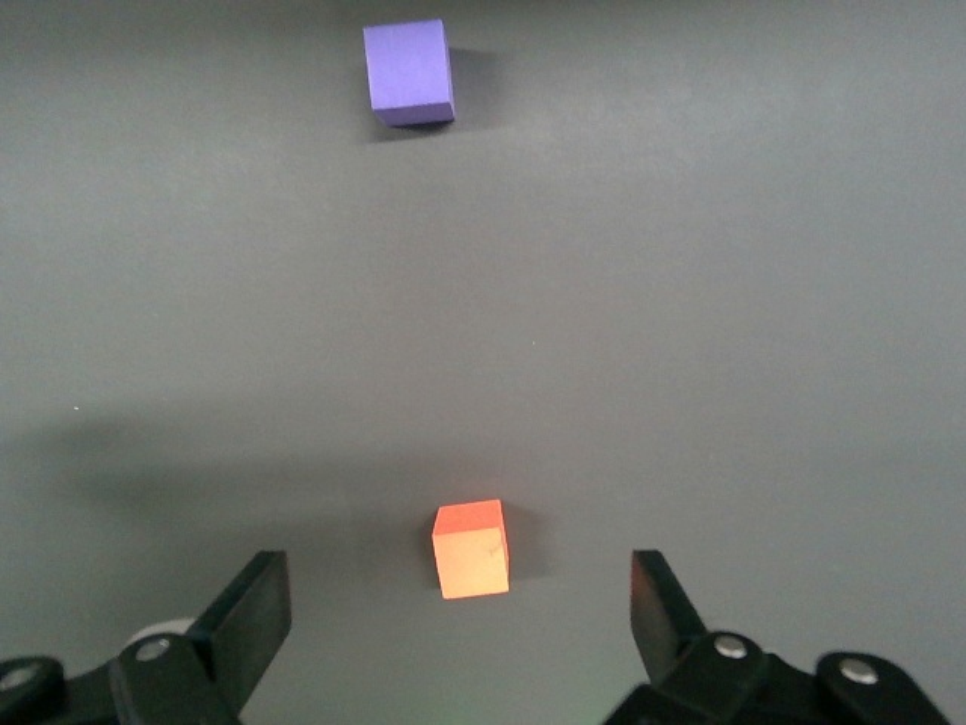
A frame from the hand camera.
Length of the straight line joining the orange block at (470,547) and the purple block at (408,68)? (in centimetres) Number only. 40.1
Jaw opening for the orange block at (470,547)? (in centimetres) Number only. 6.7
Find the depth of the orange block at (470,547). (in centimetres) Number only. 51.9
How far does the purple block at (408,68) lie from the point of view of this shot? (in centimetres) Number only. 45.1
